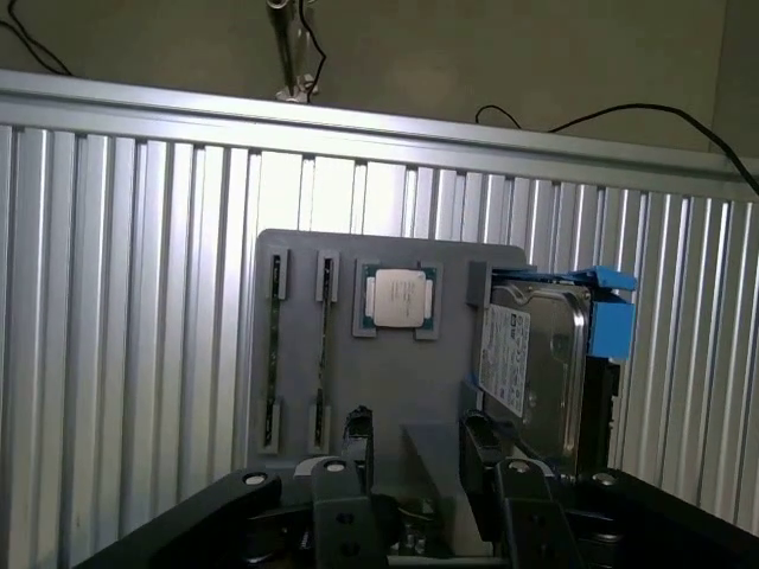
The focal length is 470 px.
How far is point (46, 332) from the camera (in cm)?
32.5
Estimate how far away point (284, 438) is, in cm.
34.7
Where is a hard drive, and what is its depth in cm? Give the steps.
Pixel: (536, 323)
Edges: (525, 448), (540, 283)
Size in pixels = √((540 - 525)² + (448 - 283)²) = 166 px
Physical size ≈ 9.5 cm
Distance = focal length × physical size / size in pixels = 470 × 9.5 / 166 = 26.9 cm
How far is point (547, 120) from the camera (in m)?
1.218
